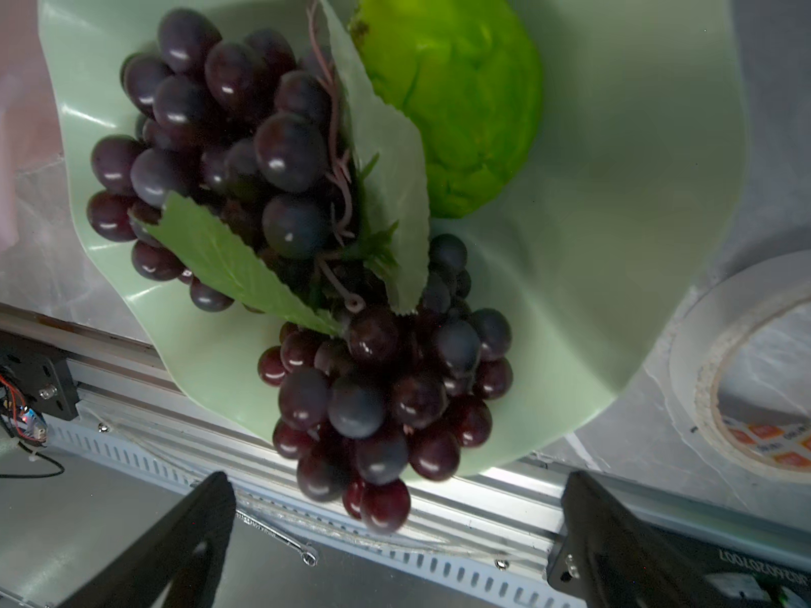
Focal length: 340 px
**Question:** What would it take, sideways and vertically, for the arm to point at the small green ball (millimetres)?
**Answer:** About 14 mm right and 91 mm up.

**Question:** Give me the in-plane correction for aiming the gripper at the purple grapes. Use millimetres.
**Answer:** 14 mm left and 21 mm up to line up with the purple grapes.

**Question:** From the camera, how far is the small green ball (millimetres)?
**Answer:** Looks like 92 mm.

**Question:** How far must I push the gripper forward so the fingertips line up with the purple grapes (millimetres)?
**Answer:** 16 mm from the fingertips.

